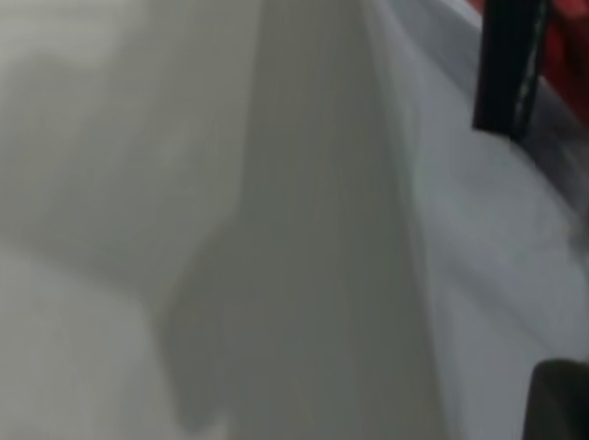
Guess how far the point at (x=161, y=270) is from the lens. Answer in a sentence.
The distance from the camera to the point at (x=161, y=270) is 27.0 centimetres.
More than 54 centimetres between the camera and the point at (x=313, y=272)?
Nope.
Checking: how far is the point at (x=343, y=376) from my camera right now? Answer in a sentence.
The camera is separated from the point at (x=343, y=376) by 27.0 centimetres.
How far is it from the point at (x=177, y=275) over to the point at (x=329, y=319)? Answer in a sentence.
Measured in 3D, the distance from the point at (x=177, y=275) to the point at (x=329, y=319) is 4.5 centimetres.
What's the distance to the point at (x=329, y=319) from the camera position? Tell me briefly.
The point at (x=329, y=319) sits 27.7 centimetres from the camera.
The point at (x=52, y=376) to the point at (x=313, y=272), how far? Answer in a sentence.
The direct distance between the point at (x=52, y=376) and the point at (x=313, y=272) works out to 8.0 centimetres.
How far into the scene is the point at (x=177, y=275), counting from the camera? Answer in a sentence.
The image puts the point at (x=177, y=275) at a depth of 27.1 centimetres.
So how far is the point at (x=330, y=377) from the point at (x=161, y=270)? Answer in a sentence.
The direct distance between the point at (x=330, y=377) and the point at (x=161, y=270) works out to 5.6 centimetres.
